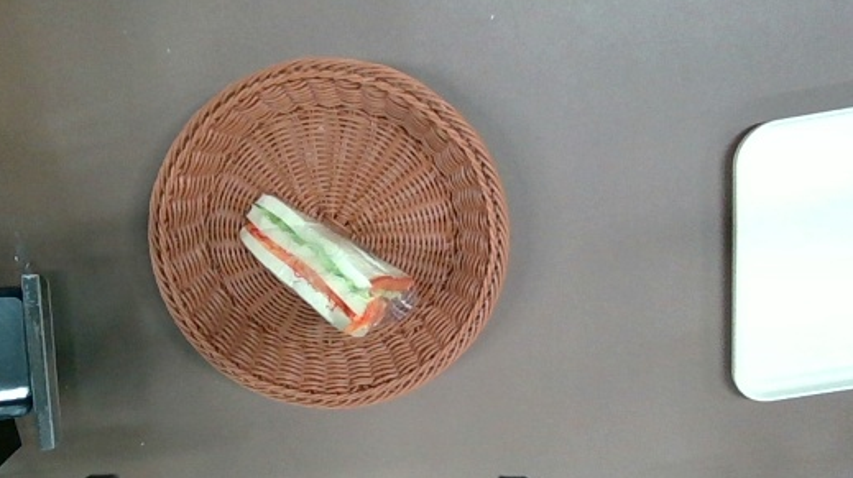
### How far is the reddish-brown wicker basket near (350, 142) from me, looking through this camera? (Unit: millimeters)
534 mm.

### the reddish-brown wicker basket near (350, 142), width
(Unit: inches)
11.4 in.

